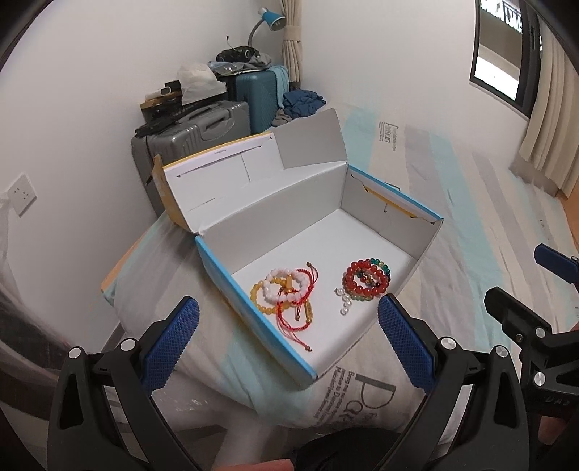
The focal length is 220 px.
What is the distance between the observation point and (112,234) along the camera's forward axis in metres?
0.66

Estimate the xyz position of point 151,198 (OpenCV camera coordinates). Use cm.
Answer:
(-55.2, -16.1, 77.2)

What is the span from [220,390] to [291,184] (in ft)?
1.13

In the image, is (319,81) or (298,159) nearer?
(298,159)

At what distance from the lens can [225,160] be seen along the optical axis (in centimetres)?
51.1

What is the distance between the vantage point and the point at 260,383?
264 mm

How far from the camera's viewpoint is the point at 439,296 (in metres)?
0.35

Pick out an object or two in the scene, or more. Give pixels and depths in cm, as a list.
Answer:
- striped bed cover [470, 202]: 60.5 cm
- open cardboard box [253, 311]: 21.4 cm

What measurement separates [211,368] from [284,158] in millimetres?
532

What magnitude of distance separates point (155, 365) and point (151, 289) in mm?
354

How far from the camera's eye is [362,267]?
14.96 inches

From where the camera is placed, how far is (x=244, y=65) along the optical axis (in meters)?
0.77

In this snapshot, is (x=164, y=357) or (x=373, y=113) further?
(x=373, y=113)

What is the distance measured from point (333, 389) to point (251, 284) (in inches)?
8.36

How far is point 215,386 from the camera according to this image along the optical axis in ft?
0.87

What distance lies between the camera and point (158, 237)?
17.12 inches

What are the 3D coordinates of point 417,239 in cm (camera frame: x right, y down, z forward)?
(25.6, 0.3, 38.5)
